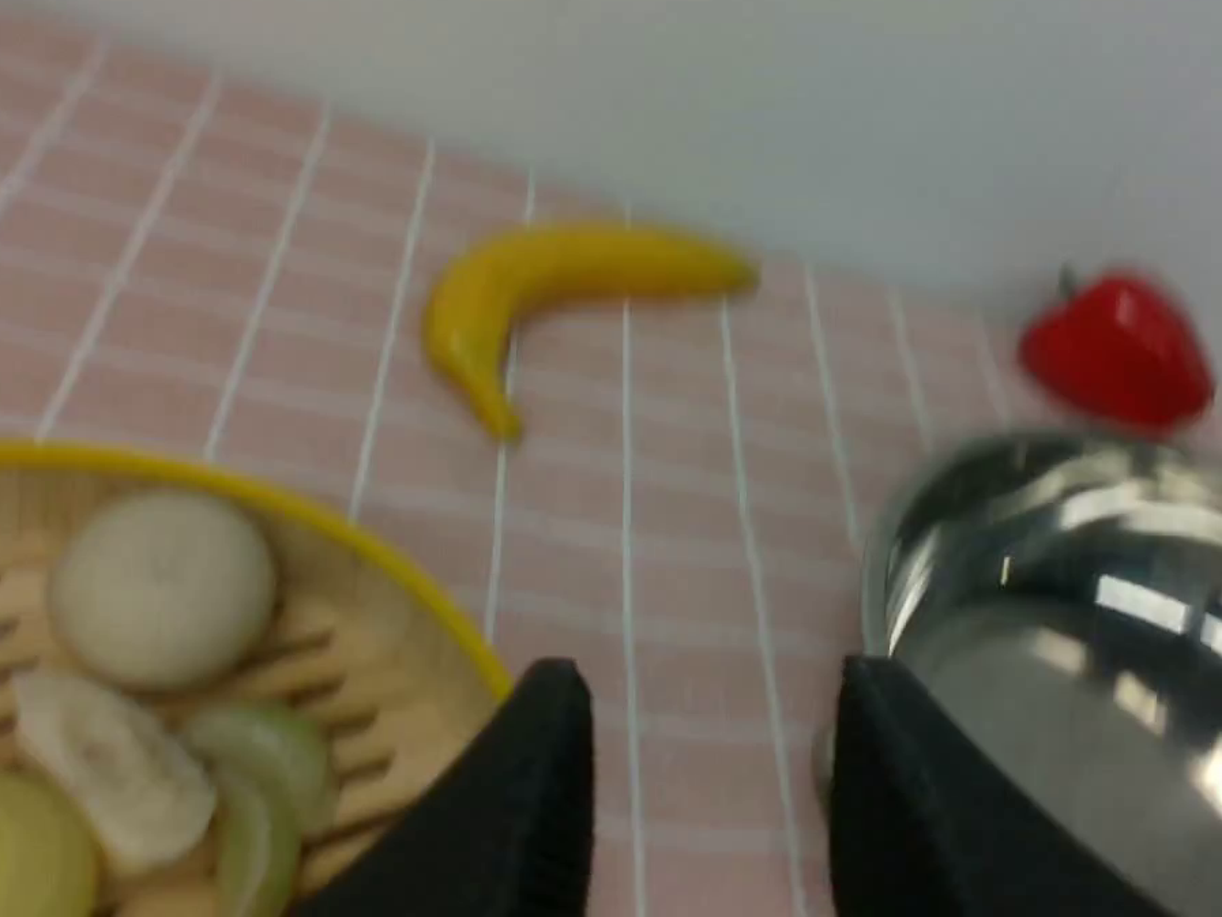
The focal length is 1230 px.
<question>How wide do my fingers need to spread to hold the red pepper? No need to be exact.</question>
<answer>Approximately 8cm.</answer>
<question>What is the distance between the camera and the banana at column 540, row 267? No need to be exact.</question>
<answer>Approximately 47cm.</answer>
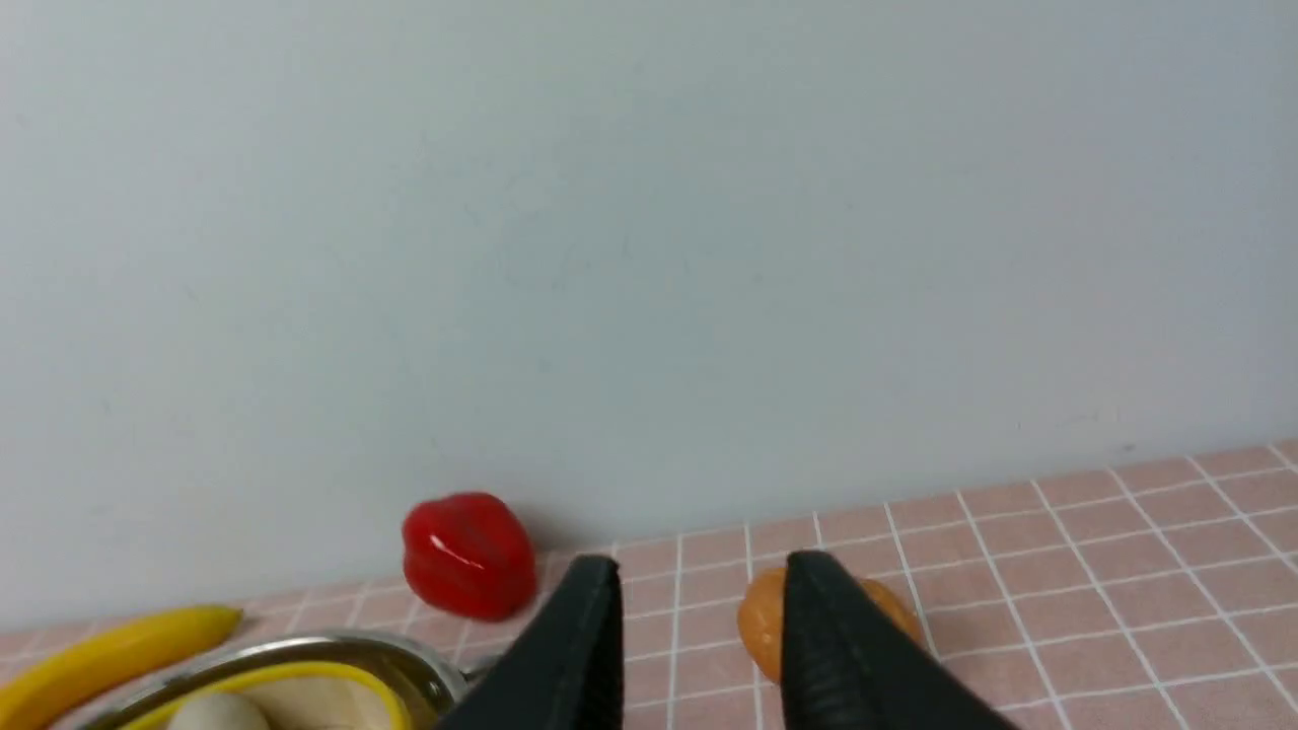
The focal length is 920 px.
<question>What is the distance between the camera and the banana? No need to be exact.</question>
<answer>Approximately 59cm.</answer>
